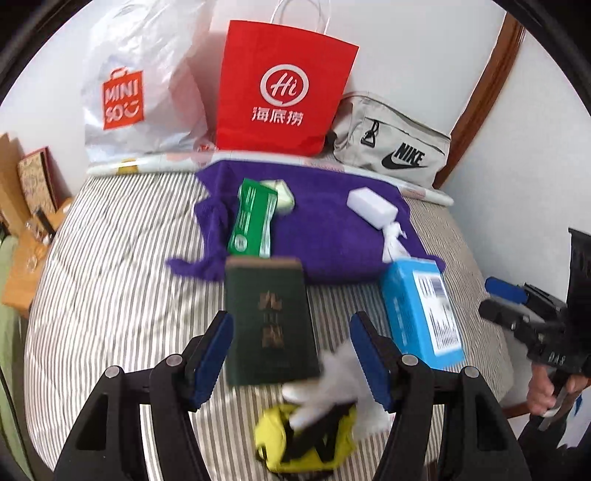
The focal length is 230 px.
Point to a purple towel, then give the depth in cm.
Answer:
(325, 241), 33.3 cm

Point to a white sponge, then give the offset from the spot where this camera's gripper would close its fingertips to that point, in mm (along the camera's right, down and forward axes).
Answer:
(371, 207), offset (137, -119, 236)

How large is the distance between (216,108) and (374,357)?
469 millimetres

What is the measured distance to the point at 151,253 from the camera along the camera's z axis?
258 millimetres

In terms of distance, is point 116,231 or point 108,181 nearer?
point 116,231

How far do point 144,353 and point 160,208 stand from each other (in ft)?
0.695

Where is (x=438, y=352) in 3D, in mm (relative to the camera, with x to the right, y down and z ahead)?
(173, 112, 210)

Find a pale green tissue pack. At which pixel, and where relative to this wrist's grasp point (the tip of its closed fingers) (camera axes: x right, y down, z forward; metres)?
(283, 194), offset (-0.013, -0.128, 0.202)

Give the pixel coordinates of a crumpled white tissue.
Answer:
(395, 241)

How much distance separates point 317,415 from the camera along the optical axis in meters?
0.169

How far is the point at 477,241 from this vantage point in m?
0.548

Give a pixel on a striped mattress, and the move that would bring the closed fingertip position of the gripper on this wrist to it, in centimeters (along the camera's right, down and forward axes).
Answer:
[111,296], offset (-22.0, 1.3, 7.9)

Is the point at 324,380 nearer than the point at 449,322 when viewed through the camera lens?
Yes

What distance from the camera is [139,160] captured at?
0.991 feet

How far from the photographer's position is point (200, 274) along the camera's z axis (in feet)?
0.766

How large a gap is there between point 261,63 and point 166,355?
439 millimetres

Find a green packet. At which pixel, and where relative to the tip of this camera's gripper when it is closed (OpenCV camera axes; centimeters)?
(255, 222), offset (-4.7, -8.0, 16.1)

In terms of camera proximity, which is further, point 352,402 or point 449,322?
point 449,322

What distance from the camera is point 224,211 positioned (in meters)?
0.277

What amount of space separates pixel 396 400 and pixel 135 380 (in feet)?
0.310

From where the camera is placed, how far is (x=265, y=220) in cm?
30.0

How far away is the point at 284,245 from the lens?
308 millimetres

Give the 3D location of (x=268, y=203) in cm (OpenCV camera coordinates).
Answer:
(-3.3, -7.5, 31.3)
